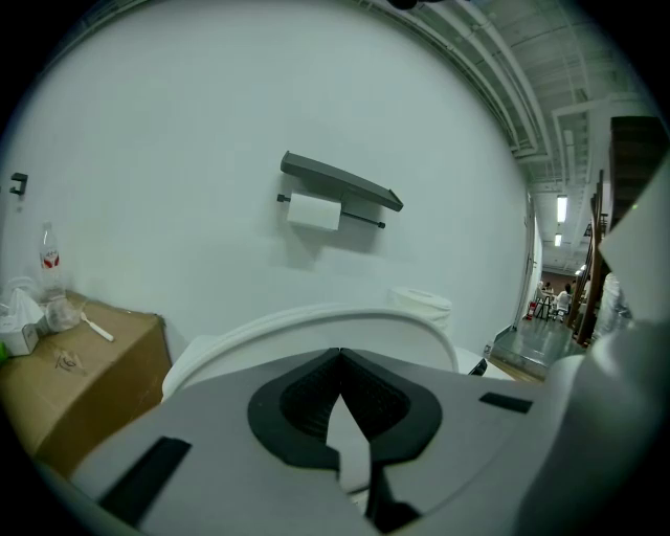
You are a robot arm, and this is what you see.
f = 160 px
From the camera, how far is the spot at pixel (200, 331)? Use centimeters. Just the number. 30.8
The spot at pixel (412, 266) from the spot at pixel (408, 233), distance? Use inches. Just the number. 4.3
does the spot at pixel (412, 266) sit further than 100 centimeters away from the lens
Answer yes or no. No.
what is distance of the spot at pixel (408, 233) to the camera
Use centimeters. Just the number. 47.6
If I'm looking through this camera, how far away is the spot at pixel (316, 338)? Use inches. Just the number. 4.0
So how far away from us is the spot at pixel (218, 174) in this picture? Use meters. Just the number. 0.272
